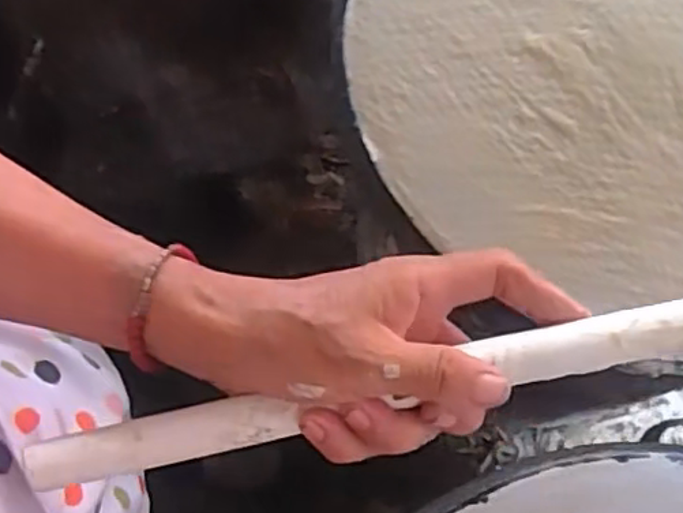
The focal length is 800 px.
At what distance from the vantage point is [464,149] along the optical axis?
1.553 feet

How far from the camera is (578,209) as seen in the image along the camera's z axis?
0.459 meters

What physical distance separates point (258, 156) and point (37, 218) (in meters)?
0.617

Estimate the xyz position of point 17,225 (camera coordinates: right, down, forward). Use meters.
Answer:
(-0.127, -0.011, 0.319)

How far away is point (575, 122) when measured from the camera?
0.470 meters

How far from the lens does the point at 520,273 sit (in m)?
0.320

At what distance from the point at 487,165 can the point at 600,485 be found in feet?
0.618

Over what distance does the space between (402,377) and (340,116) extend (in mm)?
714

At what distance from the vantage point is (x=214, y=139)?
875 mm

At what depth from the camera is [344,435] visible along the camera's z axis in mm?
309

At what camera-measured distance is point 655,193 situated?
0.461m

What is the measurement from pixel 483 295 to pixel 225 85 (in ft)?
1.712

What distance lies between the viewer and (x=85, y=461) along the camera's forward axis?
0.310 m

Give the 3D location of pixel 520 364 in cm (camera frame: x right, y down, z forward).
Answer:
(7.1, 4.4, 31.7)

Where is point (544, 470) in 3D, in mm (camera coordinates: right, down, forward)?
(110, 116, 425)

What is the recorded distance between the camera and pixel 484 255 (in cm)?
32.3

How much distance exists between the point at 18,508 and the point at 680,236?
36.9 centimetres
